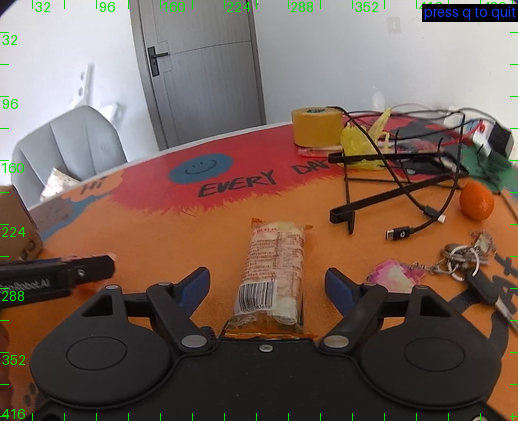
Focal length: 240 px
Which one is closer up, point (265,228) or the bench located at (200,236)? Point (265,228).
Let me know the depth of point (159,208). Around 263 millimetres.
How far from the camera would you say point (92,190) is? Around 345 millimetres.
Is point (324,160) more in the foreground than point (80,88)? Yep.
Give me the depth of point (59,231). Around 254 millimetres.
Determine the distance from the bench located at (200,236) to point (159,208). Around 84 millimetres.
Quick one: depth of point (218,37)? Around 1396 millimetres.
